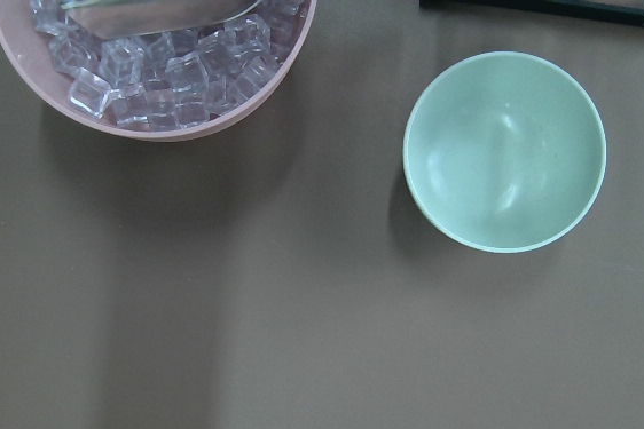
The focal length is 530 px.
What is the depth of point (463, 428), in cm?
40.9
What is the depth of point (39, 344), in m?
0.408
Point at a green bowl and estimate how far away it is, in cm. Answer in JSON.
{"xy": [505, 142], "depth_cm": 40.3}
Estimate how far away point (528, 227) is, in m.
0.380
